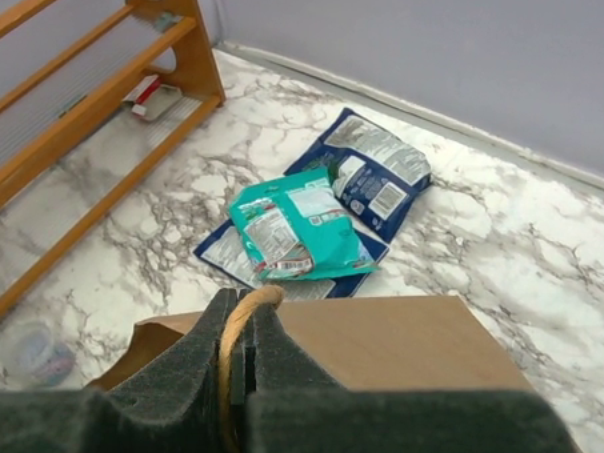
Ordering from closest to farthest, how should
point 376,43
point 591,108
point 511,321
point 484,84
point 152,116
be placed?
point 511,321, point 591,108, point 484,84, point 376,43, point 152,116

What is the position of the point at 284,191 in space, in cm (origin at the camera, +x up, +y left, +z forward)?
(4.3, 2.2, 64.9)

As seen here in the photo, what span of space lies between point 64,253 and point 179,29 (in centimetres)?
34.3

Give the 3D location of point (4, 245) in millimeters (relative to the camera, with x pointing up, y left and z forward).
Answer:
(-27, 422, 712)

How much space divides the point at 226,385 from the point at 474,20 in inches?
25.70

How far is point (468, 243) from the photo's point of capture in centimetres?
61.4

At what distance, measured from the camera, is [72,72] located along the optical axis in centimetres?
75.9

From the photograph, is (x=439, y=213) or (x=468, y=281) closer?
(x=468, y=281)

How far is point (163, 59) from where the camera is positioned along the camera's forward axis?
33.28 inches

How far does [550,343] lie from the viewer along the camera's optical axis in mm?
525

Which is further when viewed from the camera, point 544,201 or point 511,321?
point 544,201

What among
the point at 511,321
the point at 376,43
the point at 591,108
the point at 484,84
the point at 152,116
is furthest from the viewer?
the point at 152,116

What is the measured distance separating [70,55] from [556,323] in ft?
2.33

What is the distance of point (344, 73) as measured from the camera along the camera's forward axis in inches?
33.35

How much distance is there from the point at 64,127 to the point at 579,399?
0.61 meters

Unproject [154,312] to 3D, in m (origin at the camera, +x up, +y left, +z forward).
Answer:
(-0.102, 0.175, 0.608)

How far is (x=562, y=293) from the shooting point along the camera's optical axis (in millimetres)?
558

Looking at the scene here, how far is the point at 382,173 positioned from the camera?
642 millimetres

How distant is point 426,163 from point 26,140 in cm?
56.3

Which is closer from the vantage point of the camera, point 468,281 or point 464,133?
point 468,281

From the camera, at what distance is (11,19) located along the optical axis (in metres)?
0.51

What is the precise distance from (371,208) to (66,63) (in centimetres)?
48.4

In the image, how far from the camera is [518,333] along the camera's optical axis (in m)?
0.54
